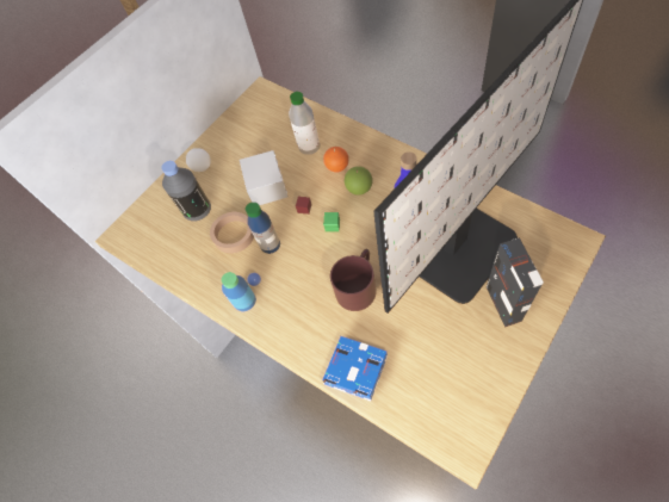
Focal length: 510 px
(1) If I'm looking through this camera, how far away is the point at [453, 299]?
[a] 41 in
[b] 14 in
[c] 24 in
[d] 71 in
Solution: a
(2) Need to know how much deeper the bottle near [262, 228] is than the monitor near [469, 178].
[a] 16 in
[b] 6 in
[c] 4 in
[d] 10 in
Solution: d
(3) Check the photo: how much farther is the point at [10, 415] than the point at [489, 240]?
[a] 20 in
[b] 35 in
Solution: b
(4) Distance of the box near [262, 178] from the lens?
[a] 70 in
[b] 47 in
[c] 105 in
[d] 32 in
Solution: b
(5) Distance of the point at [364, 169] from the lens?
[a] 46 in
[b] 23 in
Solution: a
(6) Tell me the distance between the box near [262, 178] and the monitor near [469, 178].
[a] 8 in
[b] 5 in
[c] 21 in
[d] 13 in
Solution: c
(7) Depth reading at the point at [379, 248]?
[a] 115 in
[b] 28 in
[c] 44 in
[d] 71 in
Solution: b
